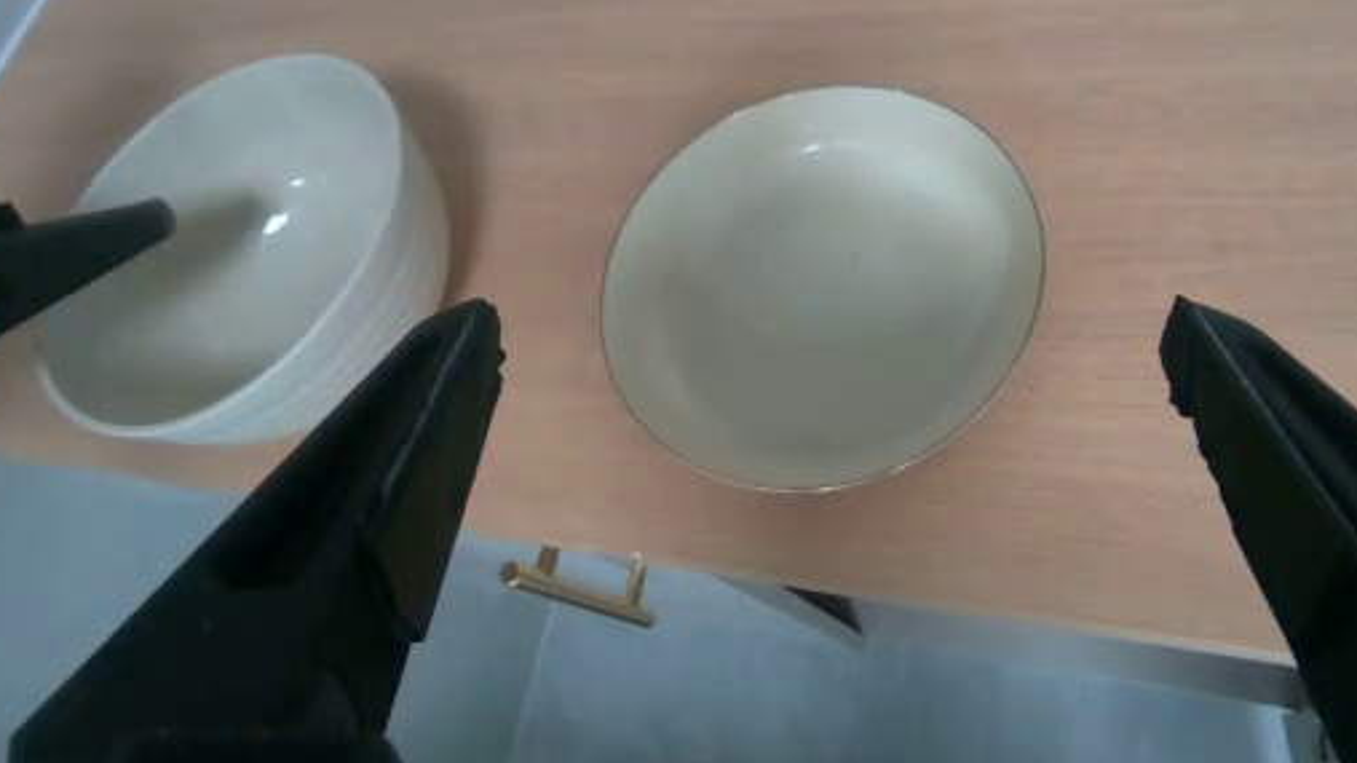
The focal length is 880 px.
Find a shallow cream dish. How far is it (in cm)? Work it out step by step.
Position in the image: (825, 282)
Endpoints: (603, 289), (1039, 289)
Size in the image = 1039 - 603 = 436 px
Real size ≈ 14.6 cm
Distance from the camera = focal length * real size / size in the image = 880 * 14.6 / 436 = 29.5 cm
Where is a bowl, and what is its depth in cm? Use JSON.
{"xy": [226, 255], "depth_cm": 36.8}
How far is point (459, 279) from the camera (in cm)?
36.7
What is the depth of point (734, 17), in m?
0.38
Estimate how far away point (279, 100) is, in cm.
35.3
